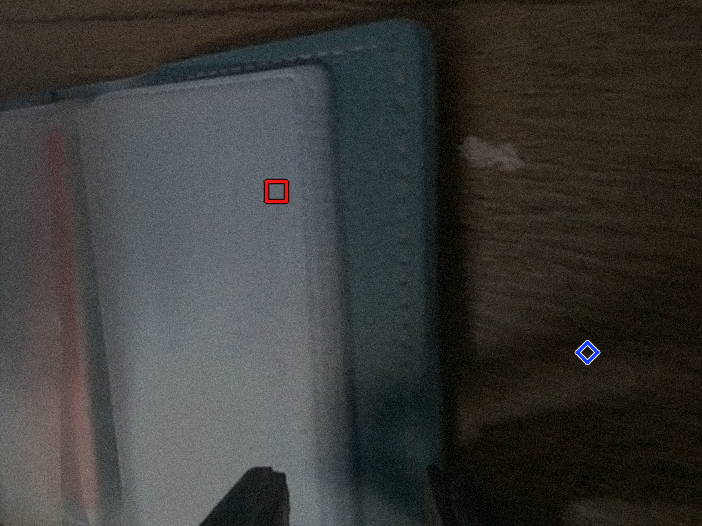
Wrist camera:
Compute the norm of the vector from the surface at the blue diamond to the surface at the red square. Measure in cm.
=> 4.9 cm
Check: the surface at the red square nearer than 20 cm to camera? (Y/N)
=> Y
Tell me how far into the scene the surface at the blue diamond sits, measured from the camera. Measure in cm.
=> 8.4 cm
